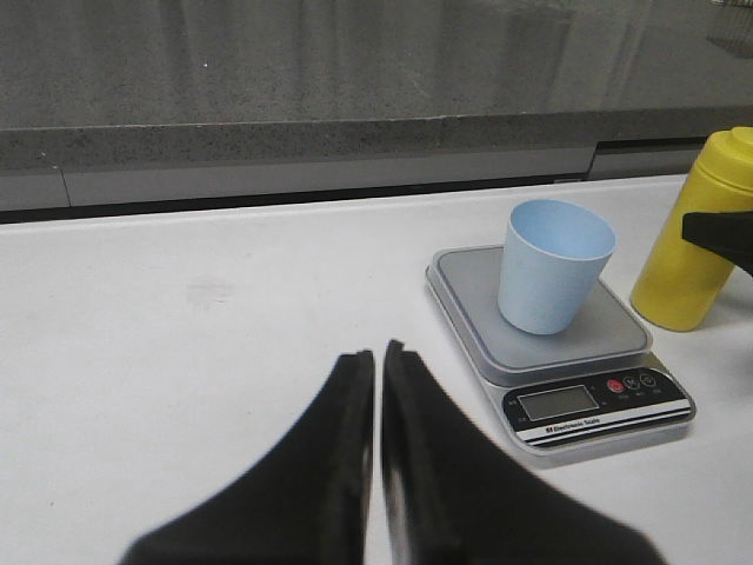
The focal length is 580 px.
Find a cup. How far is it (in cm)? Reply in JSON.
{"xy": [539, 287], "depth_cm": 40.4}
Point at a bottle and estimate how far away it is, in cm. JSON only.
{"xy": [680, 281], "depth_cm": 49.1}
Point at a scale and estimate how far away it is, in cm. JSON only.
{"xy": [586, 385], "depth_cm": 42.3}
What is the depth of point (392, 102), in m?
0.628
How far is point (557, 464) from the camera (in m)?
0.391
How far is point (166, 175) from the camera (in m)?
0.578
